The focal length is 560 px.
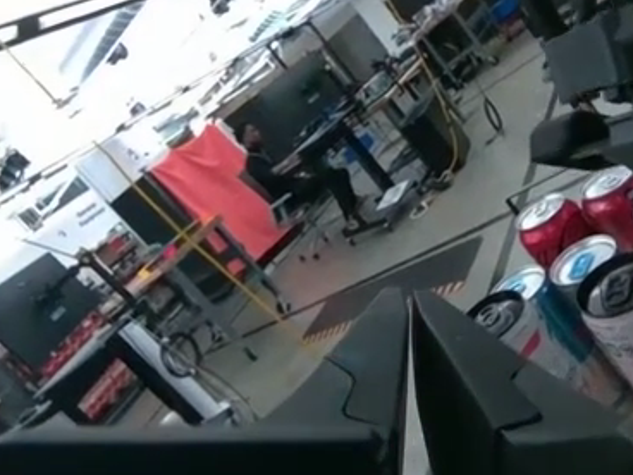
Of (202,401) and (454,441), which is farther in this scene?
(202,401)

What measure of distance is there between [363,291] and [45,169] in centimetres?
283.8

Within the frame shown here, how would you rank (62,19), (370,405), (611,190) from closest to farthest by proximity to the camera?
1. (370,405)
2. (611,190)
3. (62,19)

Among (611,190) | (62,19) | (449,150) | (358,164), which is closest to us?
(611,190)

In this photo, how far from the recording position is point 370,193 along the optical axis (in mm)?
4947

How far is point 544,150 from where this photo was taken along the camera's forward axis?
0.33 metres

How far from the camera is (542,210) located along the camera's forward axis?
53.1 centimetres

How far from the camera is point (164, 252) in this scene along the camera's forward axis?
4564 mm

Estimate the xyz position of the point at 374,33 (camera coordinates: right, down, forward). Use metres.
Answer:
(0.561, -1.979, 5.298)

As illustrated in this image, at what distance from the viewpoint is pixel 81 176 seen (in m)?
4.77

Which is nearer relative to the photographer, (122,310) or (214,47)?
(122,310)

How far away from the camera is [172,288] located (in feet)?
15.19

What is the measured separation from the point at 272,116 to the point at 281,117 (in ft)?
0.23

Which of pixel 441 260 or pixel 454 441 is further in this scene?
pixel 441 260

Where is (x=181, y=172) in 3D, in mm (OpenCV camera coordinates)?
(-1142, -556, 4828)

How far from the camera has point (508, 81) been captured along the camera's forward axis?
5134 mm

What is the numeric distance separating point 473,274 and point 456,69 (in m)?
3.20

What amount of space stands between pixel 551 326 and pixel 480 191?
3.46 m

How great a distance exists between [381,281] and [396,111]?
184.8 centimetres

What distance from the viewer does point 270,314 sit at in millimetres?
4639

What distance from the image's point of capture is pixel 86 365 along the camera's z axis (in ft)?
9.96

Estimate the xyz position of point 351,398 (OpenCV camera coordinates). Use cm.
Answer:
(0.4, 1.8, 6.4)

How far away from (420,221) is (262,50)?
2.34 meters
